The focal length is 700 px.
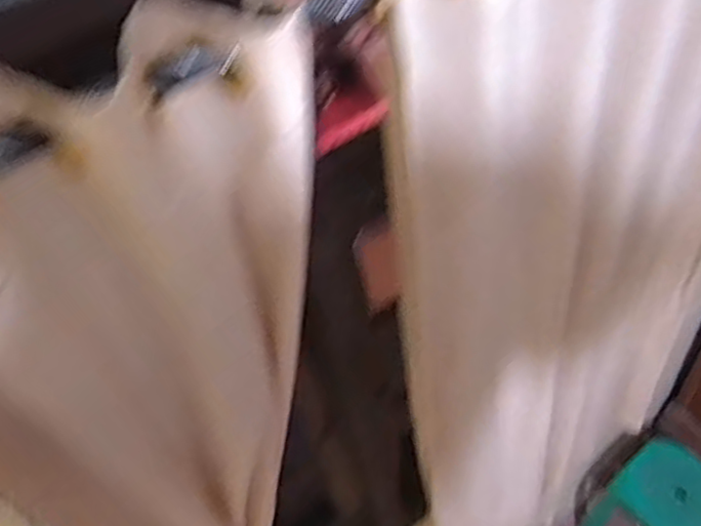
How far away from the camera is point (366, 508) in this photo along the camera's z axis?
153.1 cm

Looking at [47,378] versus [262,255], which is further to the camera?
[262,255]

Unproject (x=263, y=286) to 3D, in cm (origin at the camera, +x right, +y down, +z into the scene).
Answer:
(-7.6, 2.0, 63.6)

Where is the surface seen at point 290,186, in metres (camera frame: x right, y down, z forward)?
(-0.046, -0.061, 0.550)

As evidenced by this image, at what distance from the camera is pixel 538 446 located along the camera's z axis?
1749 millimetres

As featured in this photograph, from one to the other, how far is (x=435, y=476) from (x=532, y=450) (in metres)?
0.617

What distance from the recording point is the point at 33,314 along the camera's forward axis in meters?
0.497

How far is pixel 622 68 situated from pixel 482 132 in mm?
205

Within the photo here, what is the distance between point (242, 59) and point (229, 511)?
1.853 ft

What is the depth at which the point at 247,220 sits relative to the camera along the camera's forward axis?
58.6cm

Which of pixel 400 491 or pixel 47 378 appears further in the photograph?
pixel 400 491

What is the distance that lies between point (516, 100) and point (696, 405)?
1.970 metres

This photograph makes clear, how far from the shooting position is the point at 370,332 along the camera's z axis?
1169mm

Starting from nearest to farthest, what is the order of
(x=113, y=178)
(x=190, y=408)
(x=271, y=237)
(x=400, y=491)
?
(x=113, y=178) < (x=271, y=237) < (x=190, y=408) < (x=400, y=491)

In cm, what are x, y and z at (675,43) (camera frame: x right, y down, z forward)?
(39.0, -26.3, 79.3)

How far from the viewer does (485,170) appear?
2.351ft

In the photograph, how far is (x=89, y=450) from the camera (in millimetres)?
618

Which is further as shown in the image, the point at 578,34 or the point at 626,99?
the point at 626,99

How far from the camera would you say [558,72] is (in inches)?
26.29

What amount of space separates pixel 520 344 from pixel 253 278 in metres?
0.594

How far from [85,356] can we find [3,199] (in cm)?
15.4

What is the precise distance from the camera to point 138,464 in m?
0.689

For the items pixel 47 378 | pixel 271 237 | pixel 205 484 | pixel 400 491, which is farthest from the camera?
pixel 400 491
